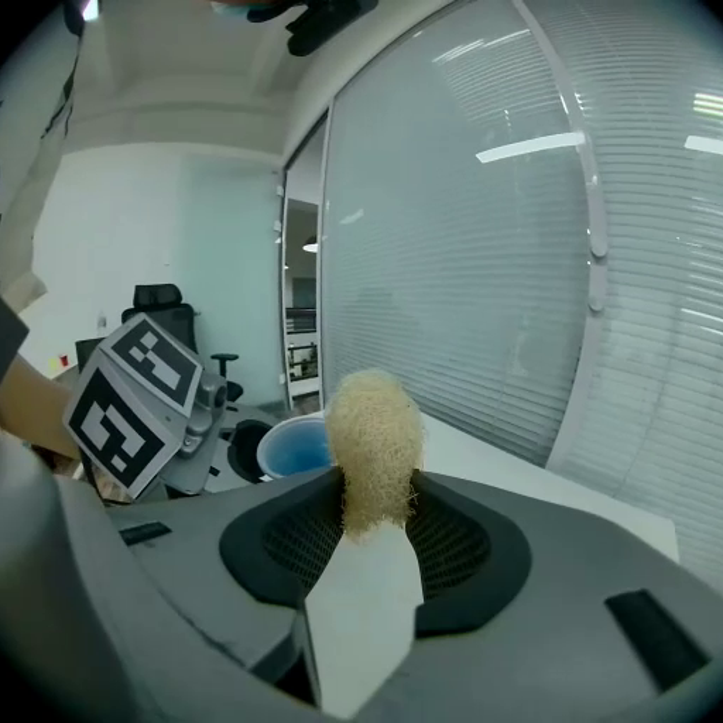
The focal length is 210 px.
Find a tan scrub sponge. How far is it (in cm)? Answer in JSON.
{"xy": [374, 453], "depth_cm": 9.6}
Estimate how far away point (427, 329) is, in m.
0.582
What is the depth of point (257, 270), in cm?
154.3
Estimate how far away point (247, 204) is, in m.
1.346
